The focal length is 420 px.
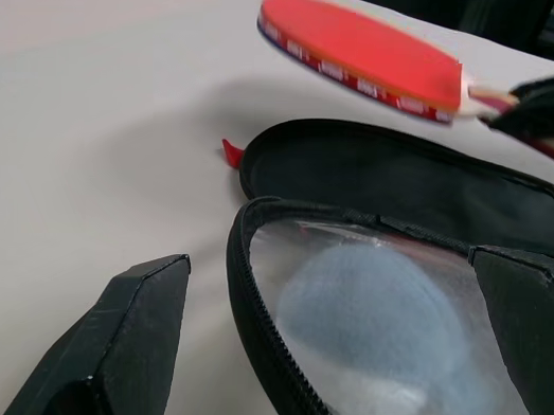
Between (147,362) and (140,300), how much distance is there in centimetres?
1.1

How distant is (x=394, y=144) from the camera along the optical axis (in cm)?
34.7

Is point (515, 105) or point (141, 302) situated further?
point (515, 105)

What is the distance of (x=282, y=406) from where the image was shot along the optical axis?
0.08 m

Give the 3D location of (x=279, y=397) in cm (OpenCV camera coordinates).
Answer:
(0.0, 3.8, 8.1)

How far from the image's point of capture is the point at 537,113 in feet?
0.81

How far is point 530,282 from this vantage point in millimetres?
77

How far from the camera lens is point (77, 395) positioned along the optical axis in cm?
5.7

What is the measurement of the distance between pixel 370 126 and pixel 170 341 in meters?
0.30

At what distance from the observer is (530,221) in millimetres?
298

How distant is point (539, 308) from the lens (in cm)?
7.4

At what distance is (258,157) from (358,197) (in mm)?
74

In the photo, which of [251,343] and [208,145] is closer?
[251,343]

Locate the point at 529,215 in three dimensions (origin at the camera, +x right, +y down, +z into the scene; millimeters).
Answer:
(188, 6, 303)

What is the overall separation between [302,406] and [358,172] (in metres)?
0.25

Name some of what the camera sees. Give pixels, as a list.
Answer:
- pale blue-grey wad (373, 326)

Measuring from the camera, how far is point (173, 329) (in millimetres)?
88

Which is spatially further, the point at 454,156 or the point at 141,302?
the point at 454,156
